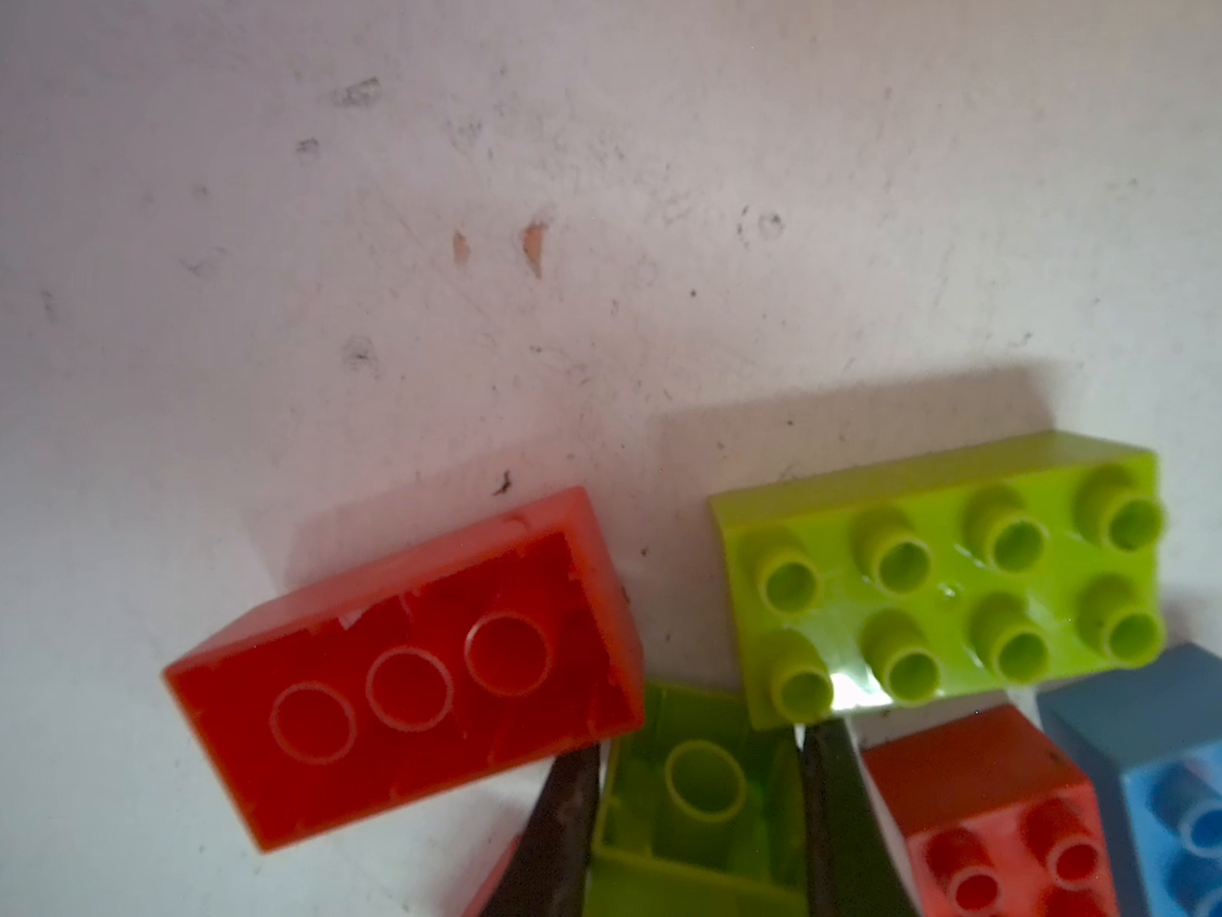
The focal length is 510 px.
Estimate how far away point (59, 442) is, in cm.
9.3
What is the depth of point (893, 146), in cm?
8.4
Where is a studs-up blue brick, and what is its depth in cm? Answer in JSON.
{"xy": [1200, 753], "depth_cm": 8.3}
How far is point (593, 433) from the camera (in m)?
0.09
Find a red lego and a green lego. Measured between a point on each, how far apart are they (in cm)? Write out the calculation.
Red lego: at (991, 800), depth ≈ 8.7 cm
Green lego: at (961, 571), depth ≈ 7.8 cm
Difference in the image plane ≈ 4.0 cm
Depth difference = 8.7 - 7.8 = 0.9 cm
Straight-line distance = √(difference in the image plane² + depth difference²) = √(4.0² + 0.9²) = 4.1 cm
